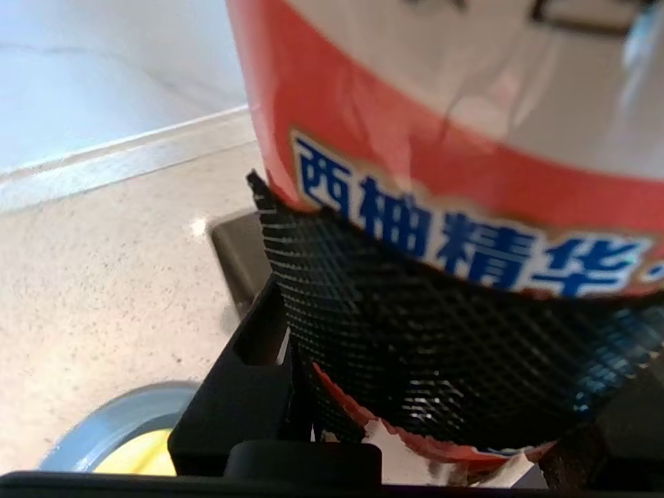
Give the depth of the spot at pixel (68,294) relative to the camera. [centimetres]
48.3 centimeters

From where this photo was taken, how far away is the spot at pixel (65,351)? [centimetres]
45.1 centimeters

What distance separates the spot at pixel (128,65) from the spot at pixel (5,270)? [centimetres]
24.8 centimeters

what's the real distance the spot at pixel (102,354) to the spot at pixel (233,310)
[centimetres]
12.6 centimeters

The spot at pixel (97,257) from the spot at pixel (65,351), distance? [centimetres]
10.5 centimeters

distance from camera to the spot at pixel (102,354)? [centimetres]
45.0 centimeters

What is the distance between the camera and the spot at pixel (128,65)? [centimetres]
45.1 centimeters

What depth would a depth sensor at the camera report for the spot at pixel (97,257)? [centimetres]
50.6 centimeters

